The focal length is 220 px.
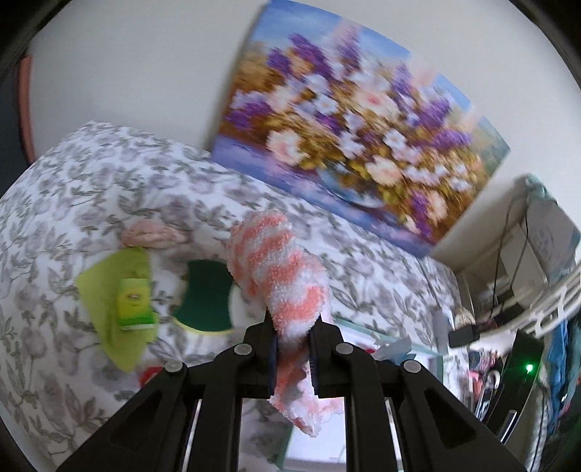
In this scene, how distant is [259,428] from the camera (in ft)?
0.69

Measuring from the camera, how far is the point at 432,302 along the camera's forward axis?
1.488ft

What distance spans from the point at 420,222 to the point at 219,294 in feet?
1.51

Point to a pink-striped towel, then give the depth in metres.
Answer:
(280, 269), 0.108 metres

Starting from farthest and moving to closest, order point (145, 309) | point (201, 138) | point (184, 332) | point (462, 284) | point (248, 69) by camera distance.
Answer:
point (462, 284) > point (201, 138) > point (248, 69) > point (184, 332) > point (145, 309)

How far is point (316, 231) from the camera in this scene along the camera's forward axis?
439mm

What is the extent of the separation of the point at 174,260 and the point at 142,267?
5.0cm

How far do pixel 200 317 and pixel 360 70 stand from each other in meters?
0.46

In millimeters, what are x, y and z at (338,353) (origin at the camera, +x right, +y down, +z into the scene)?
(18, 38, 75)

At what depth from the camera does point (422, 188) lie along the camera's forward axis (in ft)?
1.35

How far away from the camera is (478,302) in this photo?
646 millimetres

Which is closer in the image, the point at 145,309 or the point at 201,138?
the point at 145,309

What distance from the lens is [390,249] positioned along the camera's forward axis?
19.79 inches

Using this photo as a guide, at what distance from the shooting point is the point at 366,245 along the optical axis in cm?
47.4

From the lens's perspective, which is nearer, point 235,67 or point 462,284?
point 235,67

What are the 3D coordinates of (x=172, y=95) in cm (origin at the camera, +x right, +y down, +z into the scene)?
(-28.3, -37.3, 39.0)

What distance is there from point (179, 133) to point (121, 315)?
1.507ft

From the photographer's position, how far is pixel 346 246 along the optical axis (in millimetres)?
447
